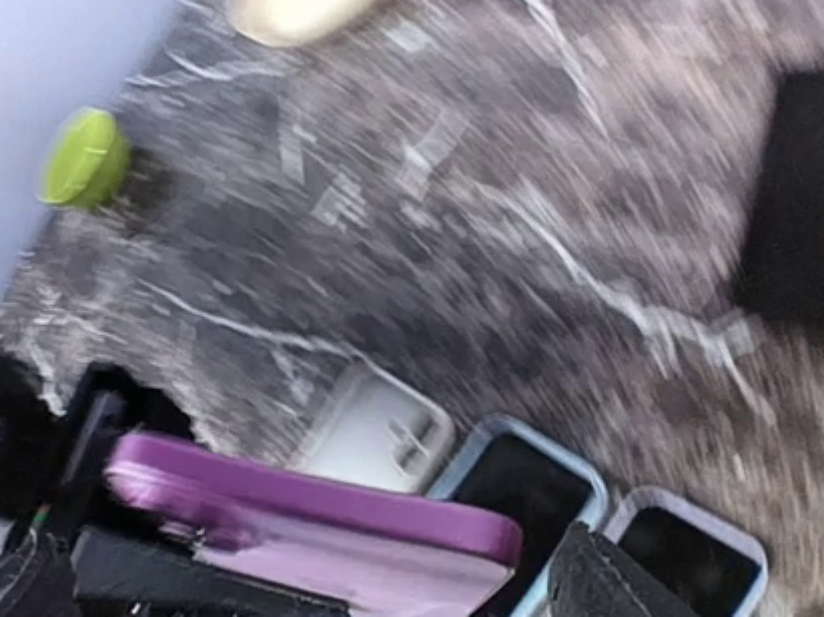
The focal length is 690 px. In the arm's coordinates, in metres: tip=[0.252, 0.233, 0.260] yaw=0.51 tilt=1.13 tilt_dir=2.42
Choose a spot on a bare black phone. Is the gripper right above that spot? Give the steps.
Bare black phone: pixel (806, 273)
Where the gripper would land: (416, 585)
Offset right in the image ≈ 0.114 m
Offset up in the image ≈ 0.122 m
Image right, in the arm's axes = (cos(yaw), sin(yaw)) = (cos(0.51), sin(0.51)) = (0.873, 0.488)
Image up, in the arm's axes = (-sin(yaw), cos(yaw)) = (-0.488, 0.873)
Move = offset right × image right + offset up × image up = 0.114 × (0.873, 0.488) + 0.122 × (-0.488, 0.873) = (0.040, 0.162) m
New position = tip + move = (0.252, 0.233) + (0.040, 0.162) = (0.292, 0.395) m
Distance to move = √(0.040² + 0.162²) = 0.167 m
Lined up (within 0.02 m)? 0.167 ≥ 0.02, so no
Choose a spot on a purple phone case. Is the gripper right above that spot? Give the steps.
Purple phone case: pixel (409, 559)
Where the gripper would land: (416, 585)
Offset right in the image ≈ 0.001 m
Offset up in the image ≈ 0.005 m
Image right, in the arm's axes = (cos(yaw), sin(yaw)) = (cos(0.51), sin(0.51)) = (0.873, 0.488)
Image up, in the arm's axes = (-sin(yaw), cos(yaw)) = (-0.488, 0.873)
Move = offset right × image right + offset up × image up = 0.001 × (0.873, 0.488) + 0.005 × (-0.488, 0.873) = (-0.002, 0.005) m
New position = tip + move = (0.252, 0.233) + (-0.002, 0.005) = (0.250, 0.238) m
Distance to move = √((-0.002)² + 0.005²) = 0.005 m
Lined up (within 0.02 m)? 0.005 < 0.02, so yes
